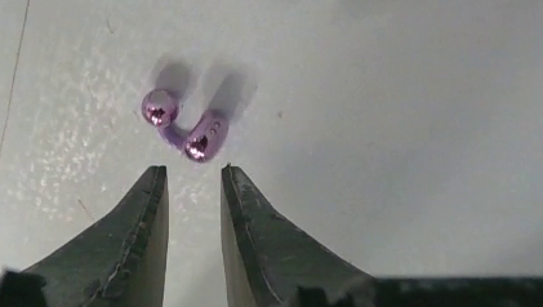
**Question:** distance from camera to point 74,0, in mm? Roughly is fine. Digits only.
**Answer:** 165

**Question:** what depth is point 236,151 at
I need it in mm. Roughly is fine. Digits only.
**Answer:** 198

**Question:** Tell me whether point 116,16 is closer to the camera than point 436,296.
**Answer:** no

